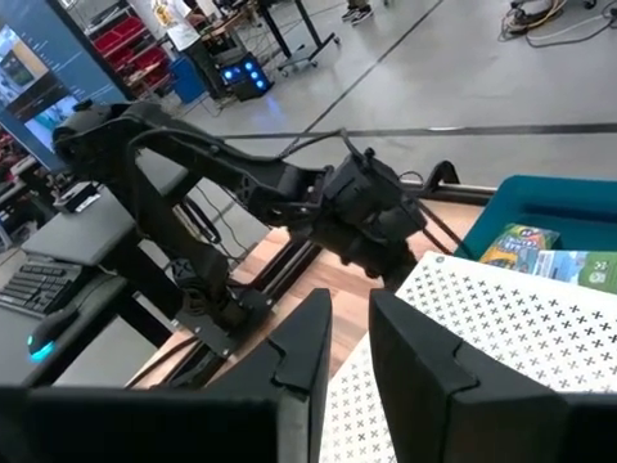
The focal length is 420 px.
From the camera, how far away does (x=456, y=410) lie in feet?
0.181

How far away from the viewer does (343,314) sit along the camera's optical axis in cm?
65.1

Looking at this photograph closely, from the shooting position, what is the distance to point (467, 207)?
0.691 metres

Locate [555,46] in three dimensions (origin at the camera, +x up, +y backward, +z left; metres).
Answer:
(1.236, -2.779, -1.658)

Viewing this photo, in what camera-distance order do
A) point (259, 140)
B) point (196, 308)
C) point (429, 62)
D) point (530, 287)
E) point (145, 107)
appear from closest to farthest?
point (530, 287) → point (145, 107) → point (196, 308) → point (429, 62) → point (259, 140)

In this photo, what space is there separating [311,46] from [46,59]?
16.368ft

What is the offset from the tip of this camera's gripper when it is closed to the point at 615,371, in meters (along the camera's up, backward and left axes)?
(-0.079, -0.180, -0.204)

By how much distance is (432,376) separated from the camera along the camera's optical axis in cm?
6.3

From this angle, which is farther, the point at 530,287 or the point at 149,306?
the point at 149,306

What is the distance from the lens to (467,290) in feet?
1.316

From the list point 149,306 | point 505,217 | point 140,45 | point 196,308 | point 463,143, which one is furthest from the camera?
point 140,45

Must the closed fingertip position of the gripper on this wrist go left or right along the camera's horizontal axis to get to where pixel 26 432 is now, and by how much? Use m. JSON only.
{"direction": "left", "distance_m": 0.035}

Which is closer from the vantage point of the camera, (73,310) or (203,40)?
(73,310)

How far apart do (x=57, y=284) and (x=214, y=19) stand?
5.200 meters

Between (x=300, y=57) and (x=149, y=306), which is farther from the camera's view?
(x=300, y=57)

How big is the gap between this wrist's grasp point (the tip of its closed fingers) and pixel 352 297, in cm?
57.0

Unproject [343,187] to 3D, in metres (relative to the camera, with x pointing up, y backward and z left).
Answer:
(0.051, -0.481, -0.041)

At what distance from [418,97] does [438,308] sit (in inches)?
121.66

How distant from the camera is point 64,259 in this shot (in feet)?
3.596

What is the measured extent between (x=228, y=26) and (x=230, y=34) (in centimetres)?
9.5

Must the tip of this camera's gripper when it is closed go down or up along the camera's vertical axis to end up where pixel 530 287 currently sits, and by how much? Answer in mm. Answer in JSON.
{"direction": "down", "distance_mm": 30}

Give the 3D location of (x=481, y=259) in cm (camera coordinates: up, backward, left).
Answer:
(-3.7, -55.6, -23.0)

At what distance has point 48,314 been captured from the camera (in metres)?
1.012

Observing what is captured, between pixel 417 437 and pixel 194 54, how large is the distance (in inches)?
236.23

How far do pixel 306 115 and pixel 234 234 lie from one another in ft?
5.510

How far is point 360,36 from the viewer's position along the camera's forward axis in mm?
5032

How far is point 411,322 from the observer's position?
0.083m
